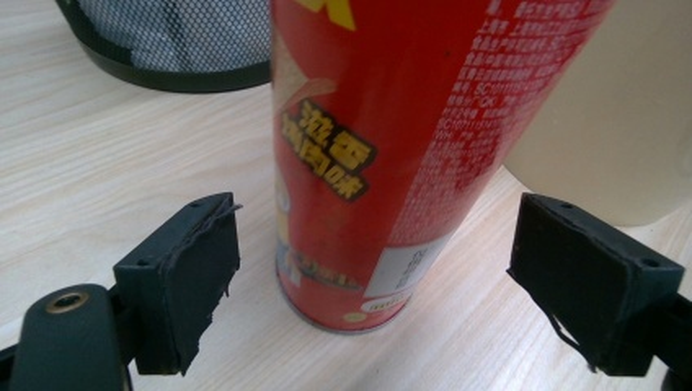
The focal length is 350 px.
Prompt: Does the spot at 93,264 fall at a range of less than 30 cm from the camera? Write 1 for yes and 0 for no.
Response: 1

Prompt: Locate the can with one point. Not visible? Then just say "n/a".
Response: 384,147

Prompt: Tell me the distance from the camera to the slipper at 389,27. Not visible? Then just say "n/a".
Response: n/a

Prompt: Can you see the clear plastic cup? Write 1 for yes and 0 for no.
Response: 0

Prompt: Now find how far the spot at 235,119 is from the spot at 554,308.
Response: About 21.1 cm.

